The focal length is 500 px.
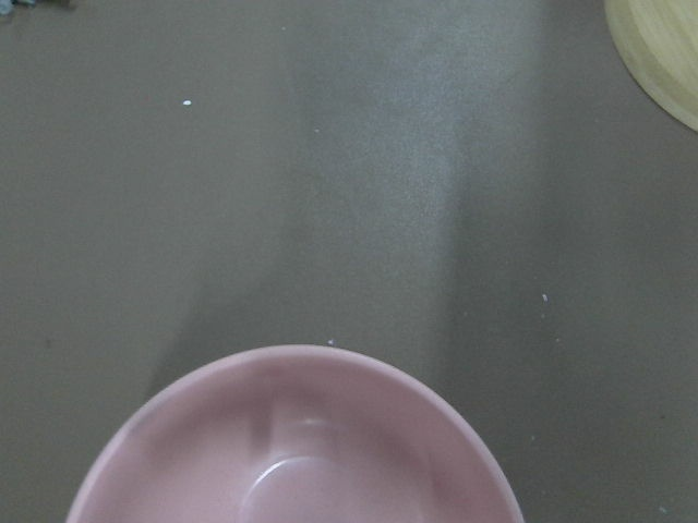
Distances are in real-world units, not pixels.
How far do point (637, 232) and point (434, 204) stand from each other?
0.289ft

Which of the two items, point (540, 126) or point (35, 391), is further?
point (540, 126)

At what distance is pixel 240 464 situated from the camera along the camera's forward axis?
0.600 ft

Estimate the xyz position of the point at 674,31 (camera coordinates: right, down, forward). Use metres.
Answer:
(0.147, -0.104, 0.227)

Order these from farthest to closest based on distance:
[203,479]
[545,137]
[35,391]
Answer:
[545,137] → [35,391] → [203,479]

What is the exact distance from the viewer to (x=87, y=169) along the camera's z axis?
0.748ft

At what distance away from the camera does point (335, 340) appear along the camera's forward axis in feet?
0.687

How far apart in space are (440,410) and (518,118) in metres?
0.142

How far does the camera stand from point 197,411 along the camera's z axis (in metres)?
0.162

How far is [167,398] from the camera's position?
0.152 metres

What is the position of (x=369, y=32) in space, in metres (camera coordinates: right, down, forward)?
(0.009, -0.109, 0.241)

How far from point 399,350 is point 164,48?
0.180 metres

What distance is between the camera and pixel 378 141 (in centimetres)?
22.9

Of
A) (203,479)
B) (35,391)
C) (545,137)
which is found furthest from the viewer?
(545,137)

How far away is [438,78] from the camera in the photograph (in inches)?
9.27

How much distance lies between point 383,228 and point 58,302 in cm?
14.3

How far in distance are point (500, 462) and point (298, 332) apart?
0.313 feet

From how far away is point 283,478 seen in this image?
0.618 feet

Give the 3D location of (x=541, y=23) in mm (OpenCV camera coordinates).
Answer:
(92, -114, 241)

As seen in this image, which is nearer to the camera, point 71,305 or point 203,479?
point 203,479

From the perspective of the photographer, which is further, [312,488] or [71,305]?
[71,305]

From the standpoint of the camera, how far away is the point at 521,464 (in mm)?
198

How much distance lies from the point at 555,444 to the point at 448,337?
2.30 inches
